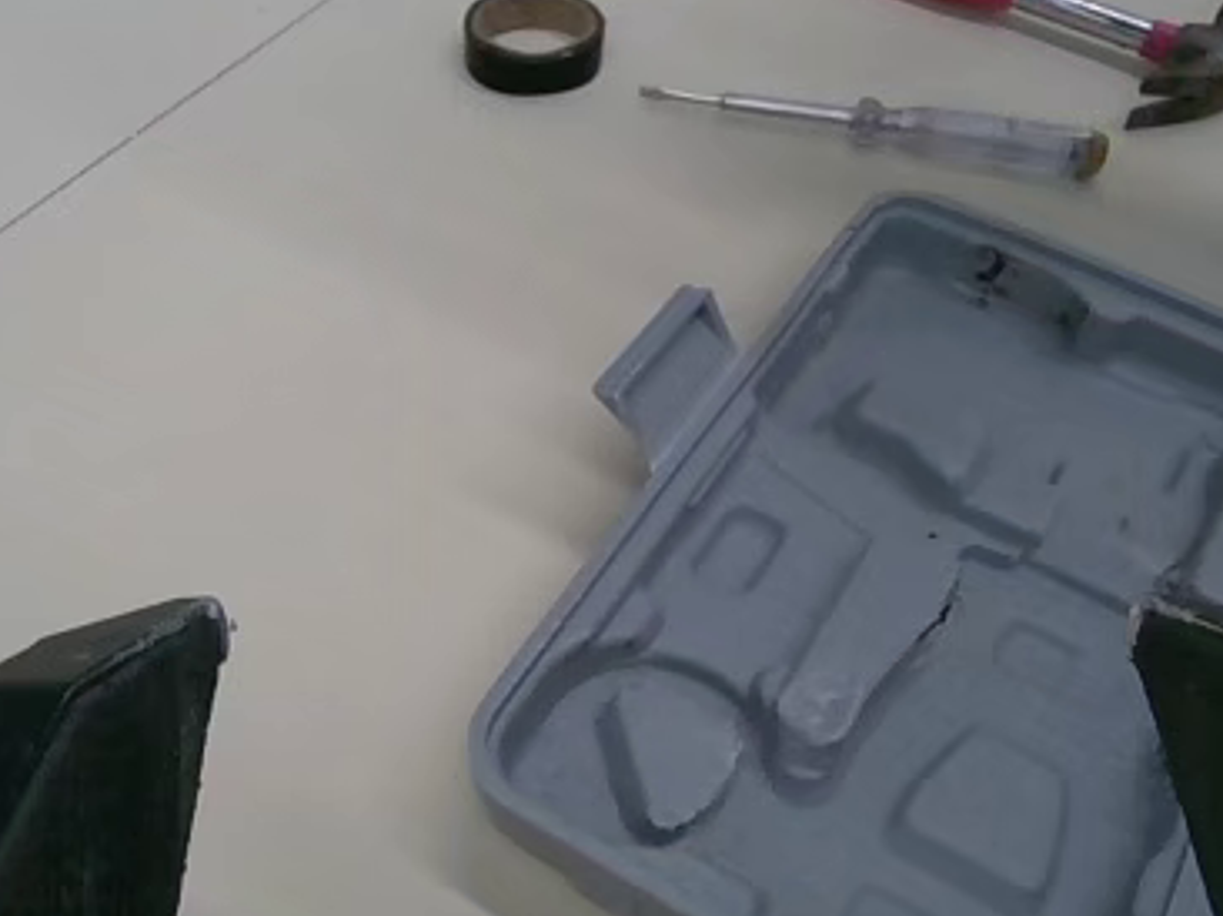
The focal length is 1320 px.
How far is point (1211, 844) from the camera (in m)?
0.091
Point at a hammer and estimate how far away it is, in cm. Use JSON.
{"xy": [1207, 61], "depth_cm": 38.9}
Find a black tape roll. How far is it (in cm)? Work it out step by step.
Position in the image: (509, 68)
Endpoints: (466, 41), (603, 41)
Size in pixels = 603 - 466 = 137 px
Physical size: about 4.1 cm
Depth = focal length * physical size / size in pixels = 1320 * 4.1 / 137 = 39.5 cm
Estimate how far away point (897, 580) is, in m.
0.269
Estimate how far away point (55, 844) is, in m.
0.069
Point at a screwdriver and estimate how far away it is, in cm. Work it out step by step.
Position in the image: (1014, 145)
Endpoints: (642, 96), (1105, 158)
Size in pixels = sqrt((1105 - 642)^2 + (158 - 96)^2) = 467 px
Physical size: about 13.5 cm
Depth = focal length * physical size / size in pixels = 1320 * 13.5 / 467 = 38.2 cm
